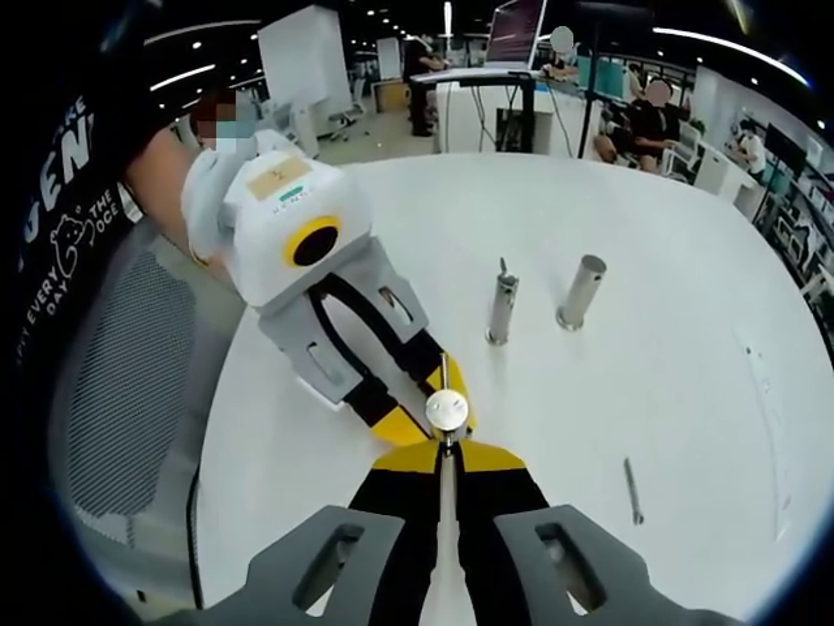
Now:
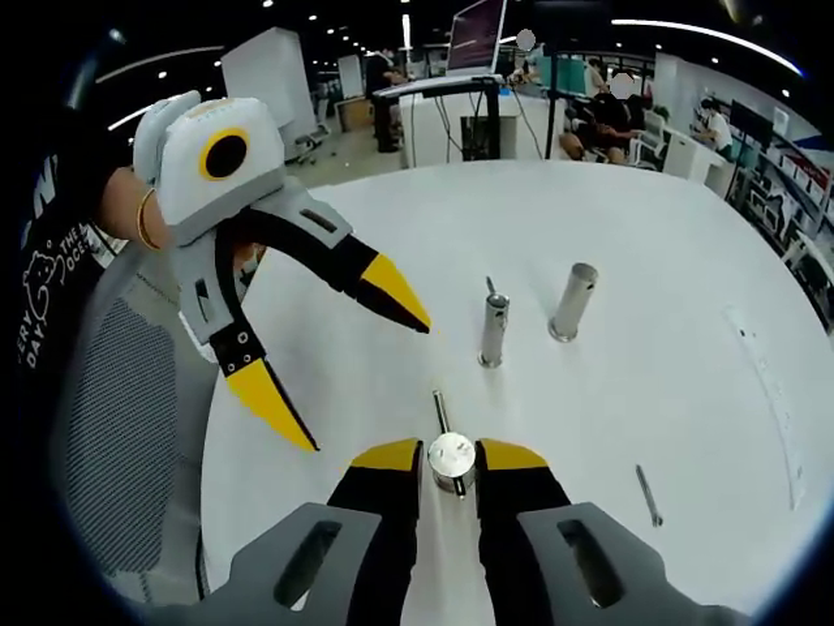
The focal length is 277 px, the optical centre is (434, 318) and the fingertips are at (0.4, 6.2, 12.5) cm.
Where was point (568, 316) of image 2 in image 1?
[576, 305]
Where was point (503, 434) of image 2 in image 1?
[501, 411]
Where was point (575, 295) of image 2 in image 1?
[583, 285]
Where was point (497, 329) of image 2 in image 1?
[505, 307]
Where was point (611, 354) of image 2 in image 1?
[614, 348]
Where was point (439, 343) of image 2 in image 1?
[451, 317]
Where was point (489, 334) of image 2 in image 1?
[498, 311]
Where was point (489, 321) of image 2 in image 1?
[498, 298]
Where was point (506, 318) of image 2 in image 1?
[513, 296]
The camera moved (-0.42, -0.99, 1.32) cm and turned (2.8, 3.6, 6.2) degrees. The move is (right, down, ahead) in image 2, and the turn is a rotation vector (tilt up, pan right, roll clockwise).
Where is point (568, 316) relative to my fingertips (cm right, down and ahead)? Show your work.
In image 1: (576, 305)
Lens distortion: too large to triangulate
Depth by eye ≈ 18.6 cm
Right of the camera ≈ 9.9 cm
Down from the camera ≈ -0.2 cm
Offset = (right, down, depth) - fingertips = (9.9, -0.2, 18.6) - (0.4, 6.2, 12.5) = (9.5, -6.4, 6.1) cm
Would closing now pinch that exact spot? no
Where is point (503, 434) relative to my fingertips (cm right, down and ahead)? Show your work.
In image 1: (501, 411)
Lens distortion: too large to triangulate
Depth by eye ≈ 16.3 cm
Right of the camera ≈ 4.5 cm
Down from the camera ≈ 7.5 cm
Offset = (right, down, depth) - fingertips = (4.5, 7.5, 16.3) - (0.4, 6.2, 12.5) = (4.1, 1.3, 3.8) cm
Would closing now pinch that exact spot? no
